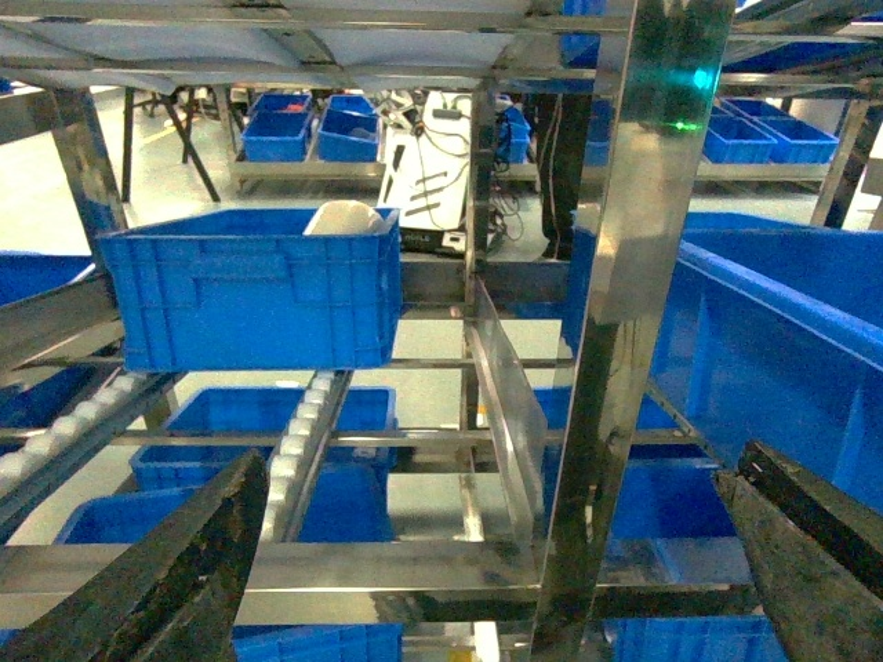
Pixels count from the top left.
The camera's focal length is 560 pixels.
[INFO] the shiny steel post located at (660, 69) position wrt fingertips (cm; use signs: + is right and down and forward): [+7.0, -5.3, +15.8]
